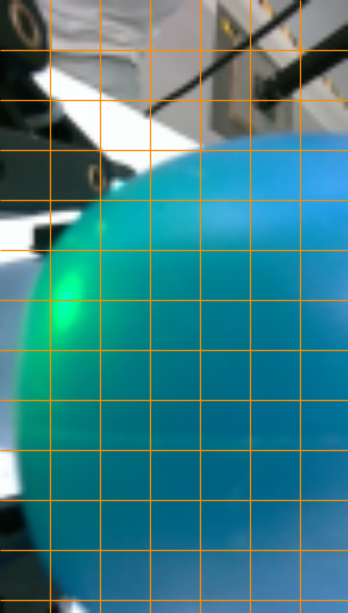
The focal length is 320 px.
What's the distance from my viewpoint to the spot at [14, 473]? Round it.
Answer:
approx. 8 in
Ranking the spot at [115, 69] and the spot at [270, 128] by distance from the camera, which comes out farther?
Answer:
the spot at [270, 128]
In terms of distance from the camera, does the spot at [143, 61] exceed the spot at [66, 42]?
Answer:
yes
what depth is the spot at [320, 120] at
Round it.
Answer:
approx. 77 in
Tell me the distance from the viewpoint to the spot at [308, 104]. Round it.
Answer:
approx. 73 in
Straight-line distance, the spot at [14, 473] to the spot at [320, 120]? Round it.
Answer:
approx. 94 in
